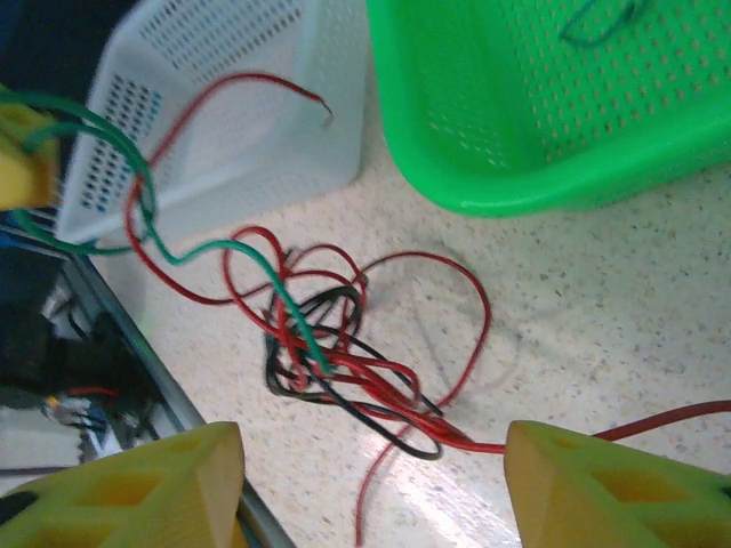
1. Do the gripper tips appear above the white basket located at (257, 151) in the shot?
No.
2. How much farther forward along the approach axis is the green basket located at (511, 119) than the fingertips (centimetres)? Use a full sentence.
Measured along the approach axis, the fingertips are short of the green basket located at (511, 119) by 21.6 centimetres.
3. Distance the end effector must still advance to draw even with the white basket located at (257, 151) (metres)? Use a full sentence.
The approach-axis offset between the TCP and the white basket located at (257, 151) is 0.191 metres.
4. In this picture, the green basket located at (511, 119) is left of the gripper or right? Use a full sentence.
The lateral correction needed for the green basket located at (511, 119) is to the right.
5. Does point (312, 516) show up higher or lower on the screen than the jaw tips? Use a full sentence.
Point (312, 516) is lower in the frame.
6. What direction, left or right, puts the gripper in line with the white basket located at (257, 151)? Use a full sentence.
Compared with the jaws, the white basket located at (257, 151) is off to the left.
